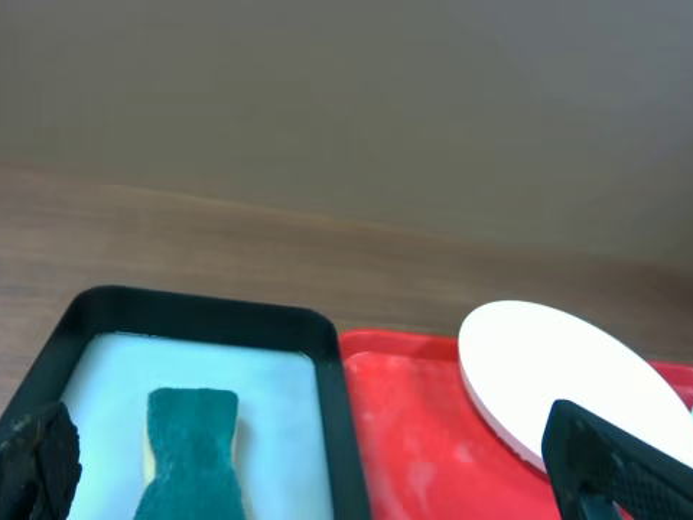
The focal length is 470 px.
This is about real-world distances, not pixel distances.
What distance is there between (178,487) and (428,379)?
0.220 m

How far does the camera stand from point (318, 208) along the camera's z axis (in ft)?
2.059

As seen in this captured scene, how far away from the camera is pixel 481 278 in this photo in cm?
57.2

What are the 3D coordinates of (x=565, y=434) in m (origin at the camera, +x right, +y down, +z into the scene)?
(0.041, 0.033, 0.091)

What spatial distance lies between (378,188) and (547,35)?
26.1 cm

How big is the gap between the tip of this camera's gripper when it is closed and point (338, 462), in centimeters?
20.5

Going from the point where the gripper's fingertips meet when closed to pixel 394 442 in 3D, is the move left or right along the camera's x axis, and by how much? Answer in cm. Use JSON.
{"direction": "right", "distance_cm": 4.0}

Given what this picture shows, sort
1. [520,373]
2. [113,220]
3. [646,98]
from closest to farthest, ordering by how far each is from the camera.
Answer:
1. [520,373]
2. [113,220]
3. [646,98]

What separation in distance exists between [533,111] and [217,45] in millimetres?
391

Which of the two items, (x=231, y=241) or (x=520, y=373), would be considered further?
(x=231, y=241)

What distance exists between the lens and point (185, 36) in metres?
0.502

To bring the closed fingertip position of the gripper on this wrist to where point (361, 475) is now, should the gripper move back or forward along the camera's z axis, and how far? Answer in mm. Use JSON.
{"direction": "forward", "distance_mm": 157}

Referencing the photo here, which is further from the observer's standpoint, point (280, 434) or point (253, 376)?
point (253, 376)

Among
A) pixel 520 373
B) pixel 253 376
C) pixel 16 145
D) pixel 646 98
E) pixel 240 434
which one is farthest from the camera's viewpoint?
pixel 646 98

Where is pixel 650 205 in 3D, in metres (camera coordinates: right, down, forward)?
(0.432, -0.077, 0.697)

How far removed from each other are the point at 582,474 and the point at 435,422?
27.3 centimetres

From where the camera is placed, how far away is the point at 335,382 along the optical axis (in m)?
0.320

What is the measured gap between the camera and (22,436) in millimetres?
75

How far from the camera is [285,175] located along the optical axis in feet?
1.961

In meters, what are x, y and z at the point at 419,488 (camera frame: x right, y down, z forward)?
(0.045, 0.143, 0.294)

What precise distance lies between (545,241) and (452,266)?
0.206 metres

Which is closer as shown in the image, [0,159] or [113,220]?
[113,220]

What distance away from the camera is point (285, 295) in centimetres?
44.5

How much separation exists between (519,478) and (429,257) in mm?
311

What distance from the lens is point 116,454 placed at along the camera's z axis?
259 millimetres

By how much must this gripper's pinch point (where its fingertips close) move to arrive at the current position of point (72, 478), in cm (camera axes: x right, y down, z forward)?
(-4.8, 1.1, -0.3)

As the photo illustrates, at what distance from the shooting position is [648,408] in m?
0.390
